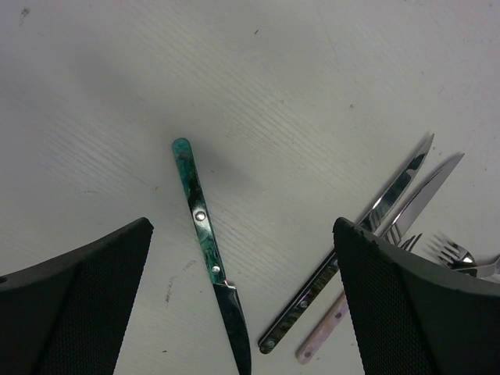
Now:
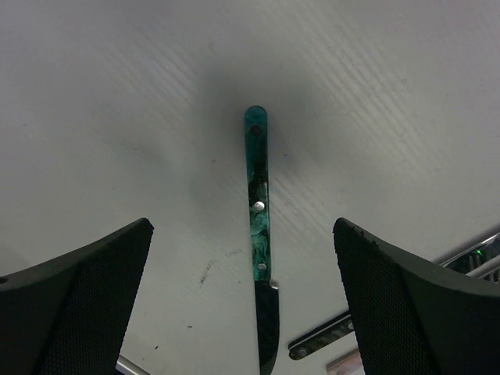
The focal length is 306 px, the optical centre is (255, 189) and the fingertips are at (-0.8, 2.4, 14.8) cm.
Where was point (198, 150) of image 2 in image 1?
[141, 181]
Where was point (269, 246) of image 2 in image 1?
[217, 249]
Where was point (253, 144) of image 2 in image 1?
[184, 167]
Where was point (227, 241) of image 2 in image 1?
[181, 256]
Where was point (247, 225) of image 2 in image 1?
[194, 236]
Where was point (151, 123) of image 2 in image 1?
[99, 167]
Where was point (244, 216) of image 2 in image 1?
[190, 228]
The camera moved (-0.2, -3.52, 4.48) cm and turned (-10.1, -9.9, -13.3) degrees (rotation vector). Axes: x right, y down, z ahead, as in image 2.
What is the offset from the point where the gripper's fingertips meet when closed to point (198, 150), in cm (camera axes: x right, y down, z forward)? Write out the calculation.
In image 1: (141, 181)
Lens distortion: small
With the camera's turn undone = (141, 181) rotated by (10.1, 9.9, 13.3) degrees = (206, 108)
Parallax in y = 108 − 150 = -42 px
Pixels from centre = 108 − 189 = -81 px
Depth = (focal length × move down − pixels from centre × move ahead) / parallax = (306 × (-3.52) − (-81) × 4.48) / (-42) = (-1077.12 − (-362.88)) / (-42) = -714.24 / (-42) = 17.0 cm
Right of the camera = (x − centre x) × depth / focal length = (198 − 255) × 17.0 / 306 = -3.2 cm
Down from the camera = (y − centre y) × depth / focal length = (150 − 189) × 17.0 / 306 = -2.2 cm
From the fingertips = (right, down, depth) − fingertips = (-3.2, -2.2, 17.0) − (-0.8, 2.4, 14.8) = (-2.4, -4.6, 2.2) cm
Between the fingers? no
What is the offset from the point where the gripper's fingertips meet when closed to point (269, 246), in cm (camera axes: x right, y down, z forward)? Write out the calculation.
In image 1: (217, 249)
Lens distortion: small
With the camera's turn undone = (217, 249) rotated by (10.1, 9.9, 13.3) degrees = (264, 190)
Parallax in y = 190 − 246 = -56 px
Pixels from centre = 190 − 189 = 1 px
Depth = (focal length × move down − pixels from centre × move ahead) / parallax = (306 × (-3.52) − 1 × 4.48) / (-56) = (-1077.12 − 4.48) / (-56) = -1081.6 / (-56) = 19.3 cm
Right of the camera = (x − centre x) × depth / focal length = (269 − 255) × 19.3 / 306 = 0.9 cm
Down from the camera = (y − centre y) × depth / focal length = (246 − 189) × 19.3 / 306 = 3.6 cm
From the fingertips = (right, down, depth) − fingertips = (0.9, 3.6, 19.3) − (-0.8, 2.4, 14.8) = (1.7, 1.2, 4.5) cm
Between the fingers? no
